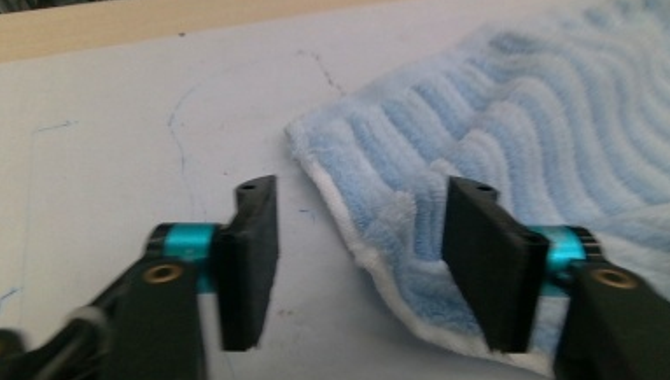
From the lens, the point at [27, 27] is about 0.182 metres away.
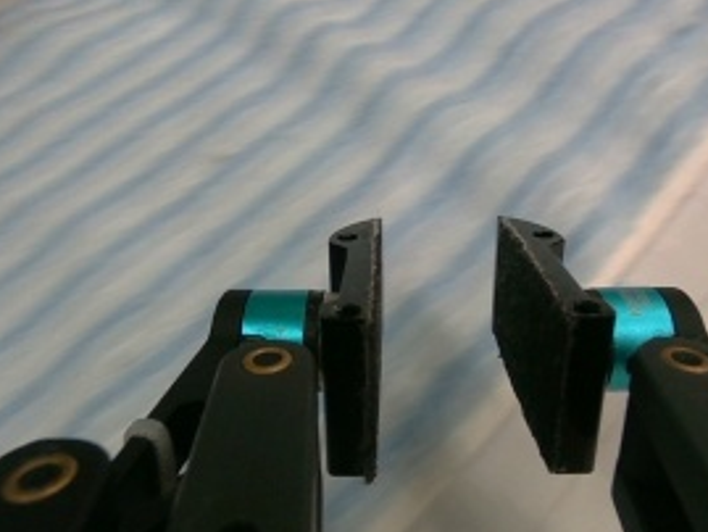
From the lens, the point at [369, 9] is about 0.209 metres away.
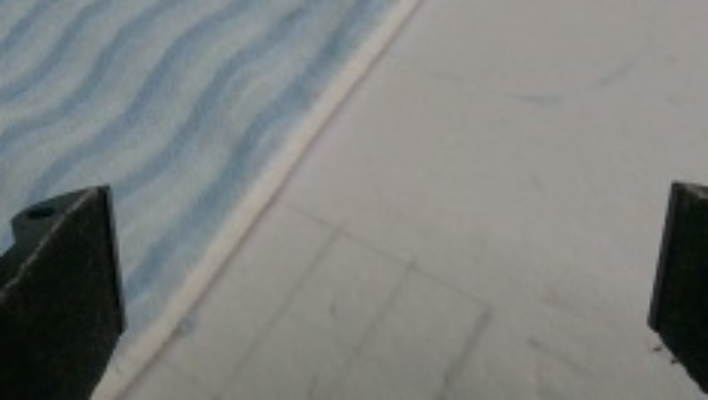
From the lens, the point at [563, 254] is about 0.154 metres away.
